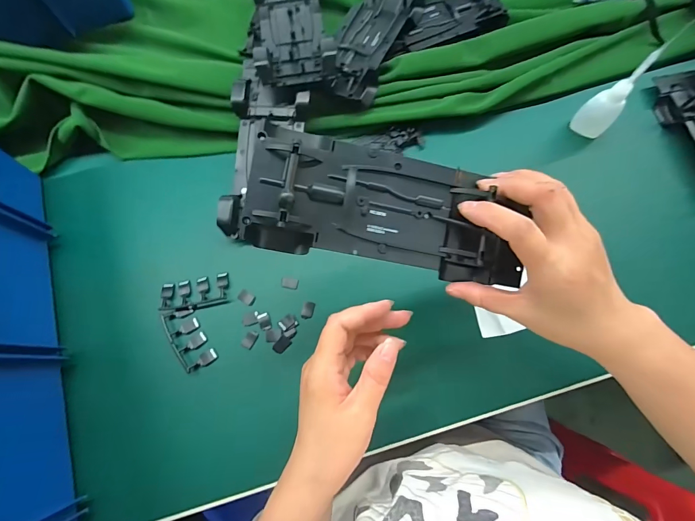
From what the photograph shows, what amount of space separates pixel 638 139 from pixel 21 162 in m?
0.674

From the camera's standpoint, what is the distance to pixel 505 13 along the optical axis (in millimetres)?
414

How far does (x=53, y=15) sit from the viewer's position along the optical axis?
1.325 ft

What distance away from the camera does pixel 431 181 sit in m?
0.230

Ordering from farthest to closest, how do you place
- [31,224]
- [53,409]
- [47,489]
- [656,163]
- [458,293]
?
[656,163]
[31,224]
[53,409]
[47,489]
[458,293]

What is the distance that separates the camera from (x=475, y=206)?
0.220 metres

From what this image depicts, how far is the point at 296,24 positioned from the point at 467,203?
301 millimetres

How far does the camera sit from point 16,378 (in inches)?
10.72

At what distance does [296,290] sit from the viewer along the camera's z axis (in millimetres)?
351

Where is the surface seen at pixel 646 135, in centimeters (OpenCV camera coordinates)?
(33.6, -14.1, 39.9)

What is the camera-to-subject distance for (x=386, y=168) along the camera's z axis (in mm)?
223

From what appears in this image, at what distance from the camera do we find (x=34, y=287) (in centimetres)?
32.5

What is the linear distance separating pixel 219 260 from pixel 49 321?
0.161 metres

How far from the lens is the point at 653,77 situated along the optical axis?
1.309 ft

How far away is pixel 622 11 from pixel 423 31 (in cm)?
22.1

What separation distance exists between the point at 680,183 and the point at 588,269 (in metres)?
0.279

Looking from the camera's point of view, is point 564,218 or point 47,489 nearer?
point 564,218

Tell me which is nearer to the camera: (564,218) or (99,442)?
(564,218)

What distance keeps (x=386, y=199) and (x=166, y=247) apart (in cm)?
25.8

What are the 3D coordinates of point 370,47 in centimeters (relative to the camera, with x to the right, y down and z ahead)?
(2.5, -23.1, 38.5)

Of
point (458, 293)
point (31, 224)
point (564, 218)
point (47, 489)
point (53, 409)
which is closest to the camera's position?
point (564, 218)

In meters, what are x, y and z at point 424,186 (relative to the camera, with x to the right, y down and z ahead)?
(0.050, -0.048, 0.229)

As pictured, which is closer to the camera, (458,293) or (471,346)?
(458,293)
